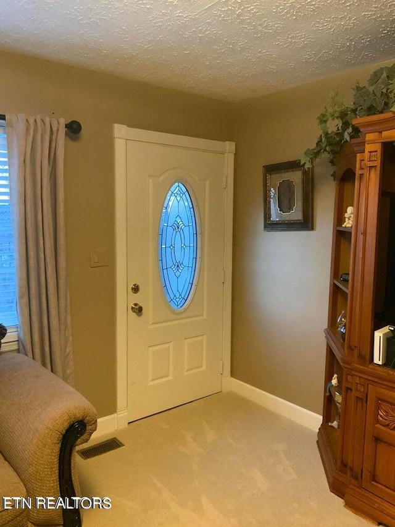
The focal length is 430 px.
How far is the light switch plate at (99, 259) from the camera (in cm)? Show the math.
Endpoints: (99, 248), (99, 267)
Real size ≈ 12.4 cm
Apparent size = 267 - 248 = 19 px
Distance = focal length × real size / apparent size = 430 × 12.4 / 19 = 280.6 cm
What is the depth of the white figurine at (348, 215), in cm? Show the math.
Endpoints: (350, 206), (346, 227)
Real size ≈ 12.5 cm
Apparent size = √((350 - 346)² + (227 - 206)²) = 21 px
Distance = focal length × real size / apparent size = 430 × 12.5 / 21 = 256.0 cm
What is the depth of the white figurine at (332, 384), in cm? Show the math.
Endpoints: (338, 377), (326, 394)
Real size ≈ 12.4 cm
Apparent size = √((338 - 326)² + (394 - 377)²) = 21 px
Distance = focal length × real size / apparent size = 430 × 12.4 / 21 = 253.9 cm
